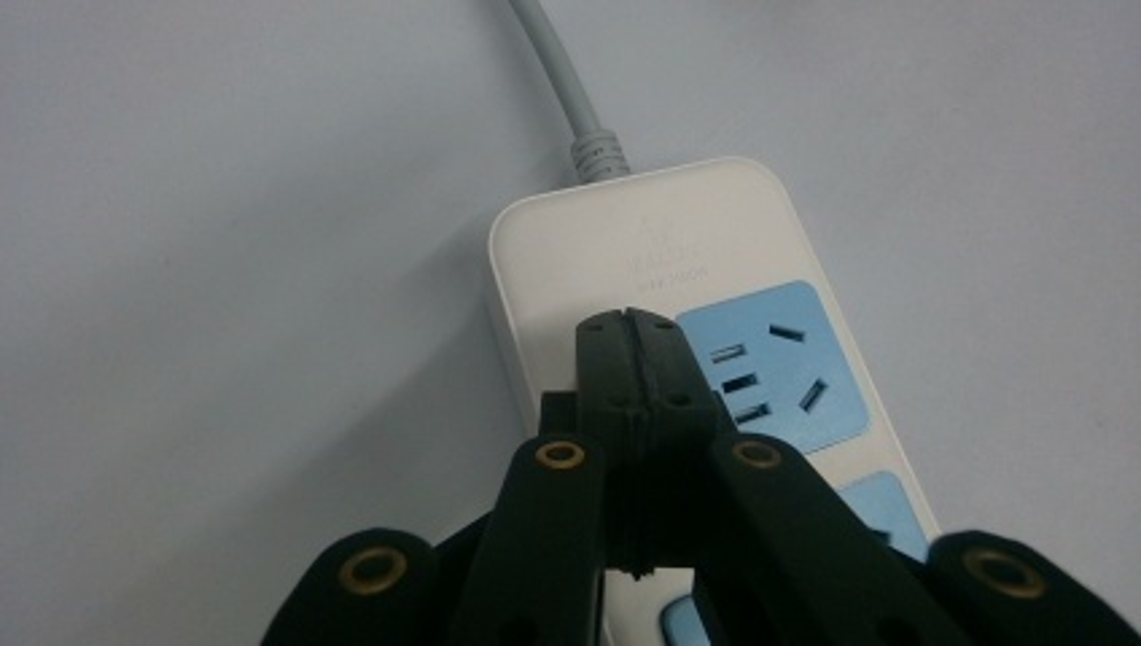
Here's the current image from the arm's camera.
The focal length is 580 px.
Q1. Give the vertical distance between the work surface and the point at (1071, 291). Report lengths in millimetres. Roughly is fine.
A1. ~0 mm

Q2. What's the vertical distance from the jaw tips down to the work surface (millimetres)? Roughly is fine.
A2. ~30 mm

